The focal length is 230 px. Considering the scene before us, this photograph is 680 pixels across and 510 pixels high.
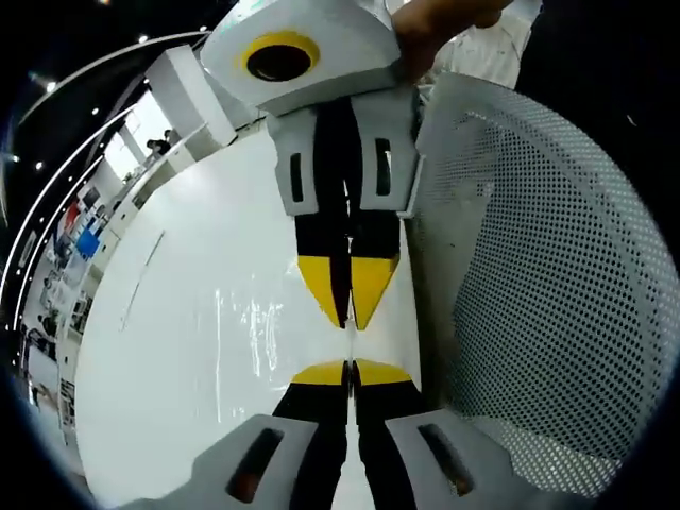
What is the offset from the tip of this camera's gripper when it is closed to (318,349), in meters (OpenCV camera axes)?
(-0.024, 0.040, 0.081)

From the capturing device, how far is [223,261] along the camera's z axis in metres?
0.32

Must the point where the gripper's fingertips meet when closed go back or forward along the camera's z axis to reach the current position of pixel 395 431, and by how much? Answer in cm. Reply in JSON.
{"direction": "back", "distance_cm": 7.6}

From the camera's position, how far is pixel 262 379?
7.24 inches

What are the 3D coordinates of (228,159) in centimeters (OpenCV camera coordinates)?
(-47.9, -39.4, 77.1)

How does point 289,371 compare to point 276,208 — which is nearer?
point 289,371

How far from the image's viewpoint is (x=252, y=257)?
0.31 m

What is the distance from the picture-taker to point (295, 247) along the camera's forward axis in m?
0.32

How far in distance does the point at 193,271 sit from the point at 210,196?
1.011ft

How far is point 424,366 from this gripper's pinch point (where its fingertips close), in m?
0.10

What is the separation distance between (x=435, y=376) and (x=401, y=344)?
46 millimetres

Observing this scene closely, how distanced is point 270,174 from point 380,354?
0.52 m

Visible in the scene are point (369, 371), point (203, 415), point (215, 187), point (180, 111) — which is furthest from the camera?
point (180, 111)

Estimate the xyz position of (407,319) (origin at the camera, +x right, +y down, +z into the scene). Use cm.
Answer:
(6.2, 6.4, 21.6)

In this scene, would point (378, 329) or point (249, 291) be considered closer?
point (378, 329)

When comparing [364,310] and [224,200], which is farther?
[224,200]

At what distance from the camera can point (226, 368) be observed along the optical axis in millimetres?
193

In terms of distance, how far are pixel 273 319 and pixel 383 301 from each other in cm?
12.2

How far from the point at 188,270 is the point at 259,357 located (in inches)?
8.73

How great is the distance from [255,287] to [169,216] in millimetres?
473

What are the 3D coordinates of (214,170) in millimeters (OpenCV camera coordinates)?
(-501, -325, 704)

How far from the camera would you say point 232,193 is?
1.625ft

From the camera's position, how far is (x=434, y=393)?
15.9 centimetres

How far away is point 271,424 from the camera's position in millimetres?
51

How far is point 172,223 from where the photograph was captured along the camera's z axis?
0.45m

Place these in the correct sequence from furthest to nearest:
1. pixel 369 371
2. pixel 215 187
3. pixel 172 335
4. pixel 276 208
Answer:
pixel 215 187 > pixel 276 208 > pixel 172 335 > pixel 369 371

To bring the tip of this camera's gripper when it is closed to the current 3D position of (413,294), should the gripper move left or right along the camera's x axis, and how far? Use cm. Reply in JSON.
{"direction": "right", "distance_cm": 7.7}
